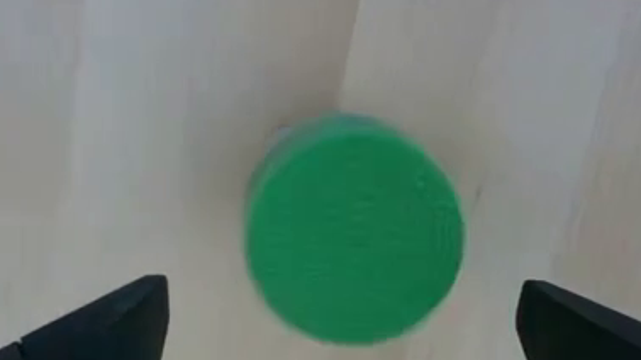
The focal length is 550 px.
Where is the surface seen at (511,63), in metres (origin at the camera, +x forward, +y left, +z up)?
(0.204, -0.069, 0.042)

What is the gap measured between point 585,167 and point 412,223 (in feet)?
0.425

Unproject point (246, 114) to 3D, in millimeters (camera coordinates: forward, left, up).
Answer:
(200, 27, 23)

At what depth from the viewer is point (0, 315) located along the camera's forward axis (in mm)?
202

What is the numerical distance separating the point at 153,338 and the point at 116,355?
0.051 ft

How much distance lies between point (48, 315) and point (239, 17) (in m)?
0.133

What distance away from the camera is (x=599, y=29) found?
20.4 cm

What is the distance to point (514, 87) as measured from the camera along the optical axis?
205mm

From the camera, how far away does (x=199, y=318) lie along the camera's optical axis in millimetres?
207

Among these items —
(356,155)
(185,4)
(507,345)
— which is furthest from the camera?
(507,345)

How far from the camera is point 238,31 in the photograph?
196 mm

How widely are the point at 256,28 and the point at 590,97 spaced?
0.409 ft

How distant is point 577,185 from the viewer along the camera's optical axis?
0.211 m

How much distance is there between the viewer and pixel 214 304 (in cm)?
20.7

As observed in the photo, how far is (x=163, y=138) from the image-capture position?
0.199 meters

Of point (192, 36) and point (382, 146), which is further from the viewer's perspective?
point (192, 36)

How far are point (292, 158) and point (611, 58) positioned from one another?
15.4cm

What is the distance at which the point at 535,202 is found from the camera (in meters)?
0.210

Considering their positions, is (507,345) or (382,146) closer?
(382,146)

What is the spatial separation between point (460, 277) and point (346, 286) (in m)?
0.113

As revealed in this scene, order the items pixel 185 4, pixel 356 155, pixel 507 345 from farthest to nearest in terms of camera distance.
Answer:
pixel 507 345 > pixel 185 4 > pixel 356 155

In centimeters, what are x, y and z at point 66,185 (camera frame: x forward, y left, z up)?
(19.8, 9.4, -0.2)

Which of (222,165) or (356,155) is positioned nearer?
(356,155)
